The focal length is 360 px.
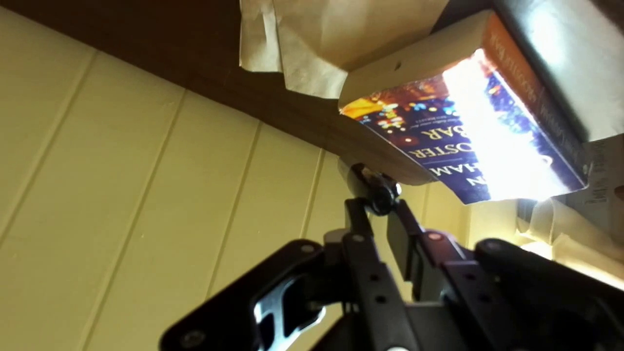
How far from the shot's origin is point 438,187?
20.35 inches

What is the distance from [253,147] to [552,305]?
12.89 inches

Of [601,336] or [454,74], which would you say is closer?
[601,336]

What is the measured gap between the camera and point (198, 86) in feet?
1.145

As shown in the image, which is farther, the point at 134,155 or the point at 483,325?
the point at 134,155

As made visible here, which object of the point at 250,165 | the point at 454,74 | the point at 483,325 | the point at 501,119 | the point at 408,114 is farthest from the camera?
the point at 250,165

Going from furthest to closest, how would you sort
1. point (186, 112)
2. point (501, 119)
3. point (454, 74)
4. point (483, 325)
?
1. point (186, 112)
2. point (501, 119)
3. point (454, 74)
4. point (483, 325)

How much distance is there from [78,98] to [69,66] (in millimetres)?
29

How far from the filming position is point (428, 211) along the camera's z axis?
0.503 meters

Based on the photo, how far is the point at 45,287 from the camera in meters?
0.284

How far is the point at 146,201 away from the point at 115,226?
0.109 ft

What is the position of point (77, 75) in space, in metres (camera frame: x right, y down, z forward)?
(-0.207, -0.089, 0.313)

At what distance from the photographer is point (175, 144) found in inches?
13.79

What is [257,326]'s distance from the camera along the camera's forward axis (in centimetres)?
9.0

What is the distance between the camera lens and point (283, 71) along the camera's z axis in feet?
0.936

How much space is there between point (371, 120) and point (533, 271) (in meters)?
0.183

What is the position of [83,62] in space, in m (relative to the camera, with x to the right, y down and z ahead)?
(-0.204, -0.102, 0.316)

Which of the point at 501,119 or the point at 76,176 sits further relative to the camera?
the point at 76,176

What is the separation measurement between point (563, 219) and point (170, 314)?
1.854ft

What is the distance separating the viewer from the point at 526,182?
30.6 cm

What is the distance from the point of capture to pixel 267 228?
0.390m

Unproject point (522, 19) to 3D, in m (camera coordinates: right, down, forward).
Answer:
(0.112, -0.085, 0.192)

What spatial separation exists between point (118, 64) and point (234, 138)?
0.413 feet
